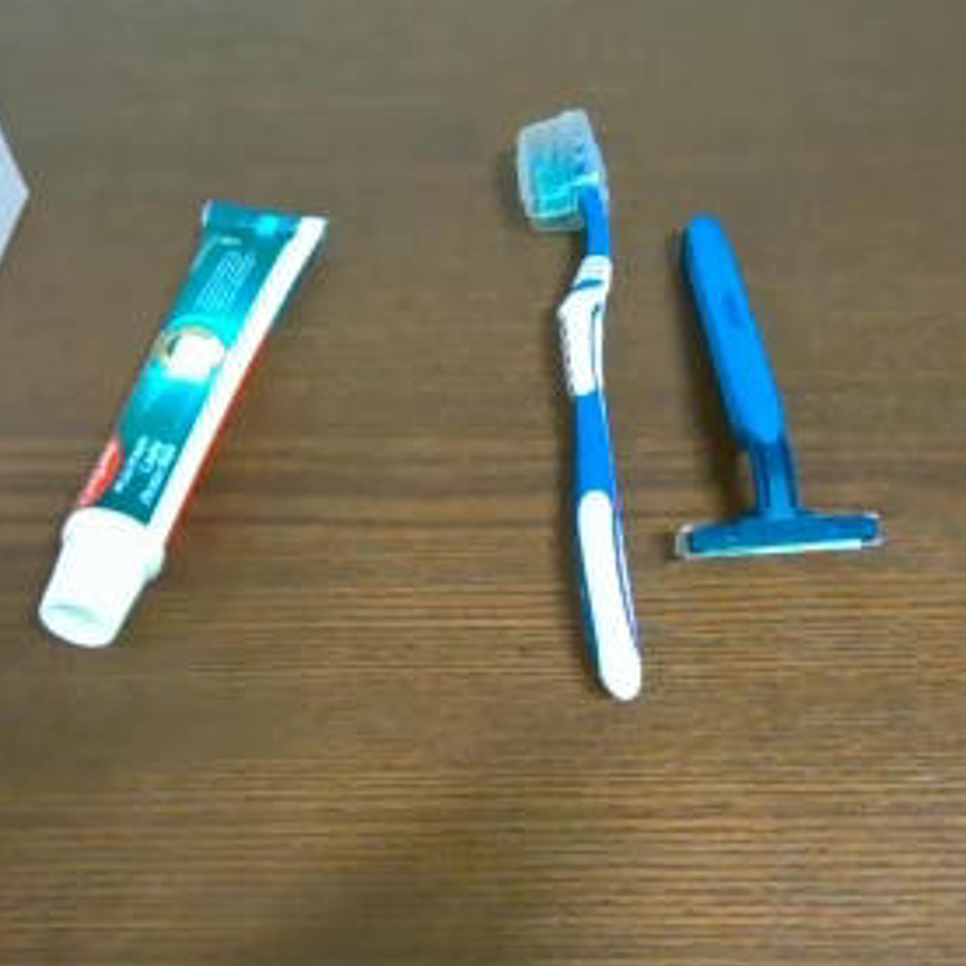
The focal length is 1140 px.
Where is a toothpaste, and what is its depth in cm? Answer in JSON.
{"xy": [257, 243], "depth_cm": 31.0}
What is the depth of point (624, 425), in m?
0.281
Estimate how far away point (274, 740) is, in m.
0.233
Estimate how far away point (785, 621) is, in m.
0.246
